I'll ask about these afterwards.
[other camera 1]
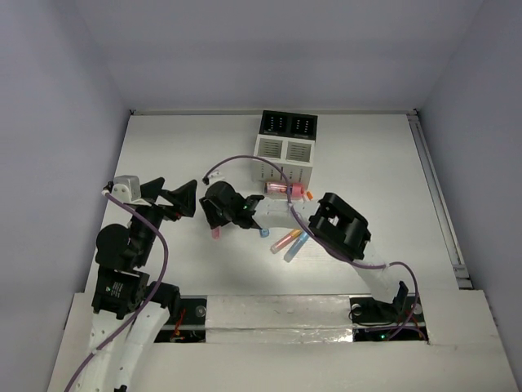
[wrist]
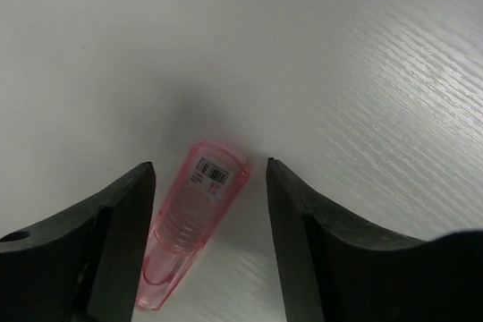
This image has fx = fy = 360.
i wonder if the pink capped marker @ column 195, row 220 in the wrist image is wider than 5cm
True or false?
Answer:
false
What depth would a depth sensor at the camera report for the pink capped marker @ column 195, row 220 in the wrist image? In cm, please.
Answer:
14.4
